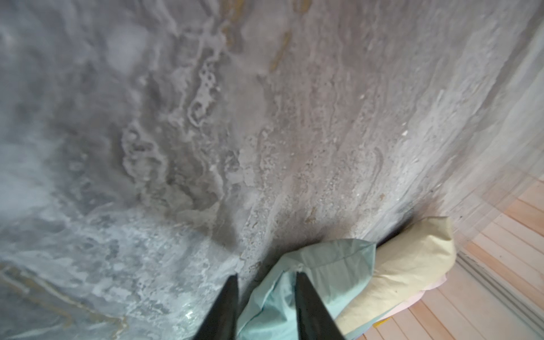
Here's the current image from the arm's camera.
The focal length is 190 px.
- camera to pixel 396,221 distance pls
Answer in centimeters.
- I'd estimate 18.5 cm.
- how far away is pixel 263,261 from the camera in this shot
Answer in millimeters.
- The depth is 125 mm.
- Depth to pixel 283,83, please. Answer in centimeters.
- I'd say 6.0 cm.
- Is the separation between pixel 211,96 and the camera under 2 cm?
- no
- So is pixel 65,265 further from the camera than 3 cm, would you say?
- yes
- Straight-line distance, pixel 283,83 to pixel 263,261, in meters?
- The distance is about 0.104 m.
